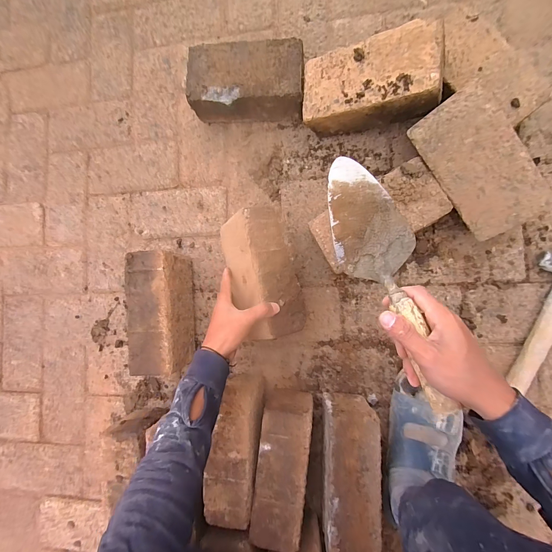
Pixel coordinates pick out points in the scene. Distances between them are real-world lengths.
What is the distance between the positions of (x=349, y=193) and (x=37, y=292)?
0.712m

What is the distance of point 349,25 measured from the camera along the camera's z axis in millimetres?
572

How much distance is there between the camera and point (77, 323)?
0.633m

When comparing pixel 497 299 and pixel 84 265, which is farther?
pixel 84 265

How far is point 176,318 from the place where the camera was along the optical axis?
0.506m

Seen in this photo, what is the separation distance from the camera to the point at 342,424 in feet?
1.383

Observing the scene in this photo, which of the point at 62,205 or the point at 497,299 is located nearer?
the point at 497,299

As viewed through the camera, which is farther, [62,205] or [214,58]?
[62,205]

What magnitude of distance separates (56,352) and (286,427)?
0.544 meters

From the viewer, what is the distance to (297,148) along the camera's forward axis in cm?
57.4

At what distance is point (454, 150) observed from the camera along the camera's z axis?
1.377 ft

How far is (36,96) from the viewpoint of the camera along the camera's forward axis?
684mm

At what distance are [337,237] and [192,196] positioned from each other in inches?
14.47

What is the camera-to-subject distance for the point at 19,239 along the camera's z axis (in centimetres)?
66.4

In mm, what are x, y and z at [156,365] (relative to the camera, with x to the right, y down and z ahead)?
(-200, 150, 482)

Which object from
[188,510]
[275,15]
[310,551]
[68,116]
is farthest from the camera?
[68,116]

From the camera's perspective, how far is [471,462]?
0.504 meters

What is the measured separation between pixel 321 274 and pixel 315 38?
1.564 ft

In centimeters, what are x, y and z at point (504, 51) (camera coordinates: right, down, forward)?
(35.4, -34.8, 44.7)

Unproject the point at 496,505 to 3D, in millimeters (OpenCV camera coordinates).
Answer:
(372, 387, 486)

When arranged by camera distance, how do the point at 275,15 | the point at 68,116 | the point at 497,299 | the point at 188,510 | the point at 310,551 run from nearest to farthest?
the point at 188,510 < the point at 310,551 < the point at 497,299 < the point at 275,15 < the point at 68,116

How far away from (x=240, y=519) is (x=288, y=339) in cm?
29.0

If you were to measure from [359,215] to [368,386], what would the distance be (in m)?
0.338
